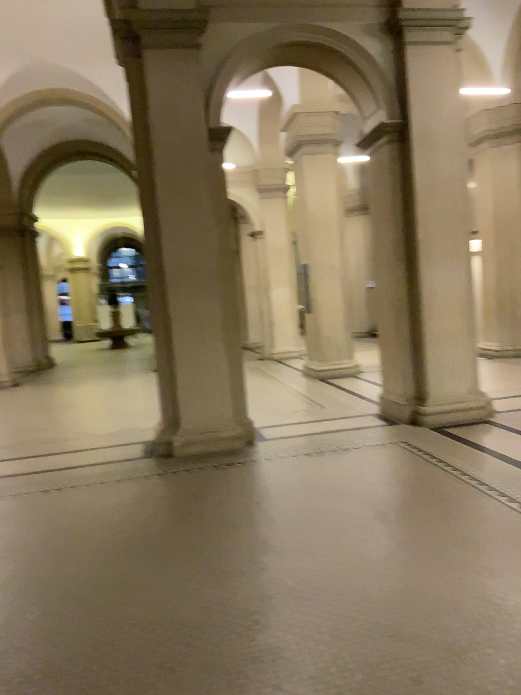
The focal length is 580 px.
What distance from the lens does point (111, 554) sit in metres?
3.54

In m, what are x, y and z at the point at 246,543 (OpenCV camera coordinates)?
(-0.08, 1.24, 3.53)

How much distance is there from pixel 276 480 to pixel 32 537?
1860mm

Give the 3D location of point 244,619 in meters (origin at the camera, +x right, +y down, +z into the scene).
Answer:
(-0.07, 1.30, 2.69)

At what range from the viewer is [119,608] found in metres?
2.87

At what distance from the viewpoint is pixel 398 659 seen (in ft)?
7.51

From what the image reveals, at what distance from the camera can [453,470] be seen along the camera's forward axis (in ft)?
15.1

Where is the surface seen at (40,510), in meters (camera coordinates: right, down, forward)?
(-1.68, 1.31, 4.45)

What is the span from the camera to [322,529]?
3645 mm

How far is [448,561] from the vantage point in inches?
121

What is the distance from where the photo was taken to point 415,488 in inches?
167

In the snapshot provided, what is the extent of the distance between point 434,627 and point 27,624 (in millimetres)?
1909

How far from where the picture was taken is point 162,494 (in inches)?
180

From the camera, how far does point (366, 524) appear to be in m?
3.66
